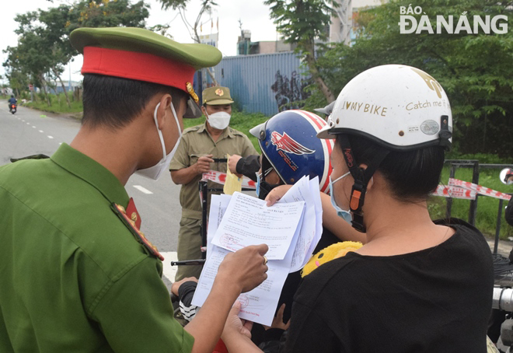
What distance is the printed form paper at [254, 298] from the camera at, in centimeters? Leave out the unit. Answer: 157
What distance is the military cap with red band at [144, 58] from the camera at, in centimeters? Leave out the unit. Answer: 139
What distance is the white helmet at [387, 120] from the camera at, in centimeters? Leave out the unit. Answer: 132
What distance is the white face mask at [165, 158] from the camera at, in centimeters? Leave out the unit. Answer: 149
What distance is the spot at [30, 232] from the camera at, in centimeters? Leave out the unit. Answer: 126
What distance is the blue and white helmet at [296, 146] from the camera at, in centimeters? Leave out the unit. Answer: 176
